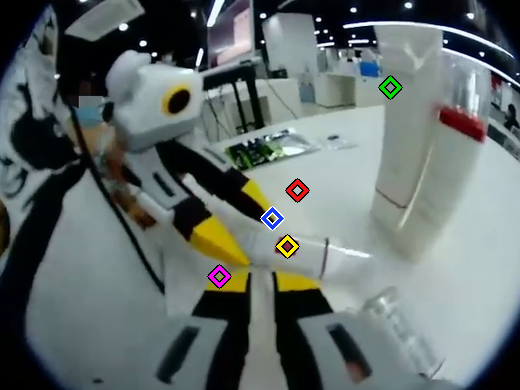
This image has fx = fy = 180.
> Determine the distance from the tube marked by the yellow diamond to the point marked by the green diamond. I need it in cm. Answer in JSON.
{"estimate_cm": 14.8}
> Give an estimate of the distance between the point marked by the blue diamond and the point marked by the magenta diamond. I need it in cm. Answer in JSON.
{"estimate_cm": 7.3}
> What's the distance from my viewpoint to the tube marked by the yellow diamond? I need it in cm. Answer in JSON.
{"estimate_cm": 12.9}
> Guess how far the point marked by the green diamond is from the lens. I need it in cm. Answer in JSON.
{"estimate_cm": 9.2}
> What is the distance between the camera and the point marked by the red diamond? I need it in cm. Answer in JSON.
{"estimate_cm": 22.4}
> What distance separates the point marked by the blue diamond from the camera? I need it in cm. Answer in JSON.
{"estimate_cm": 16.4}
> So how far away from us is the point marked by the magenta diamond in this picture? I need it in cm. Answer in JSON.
{"estimate_cm": 15.1}
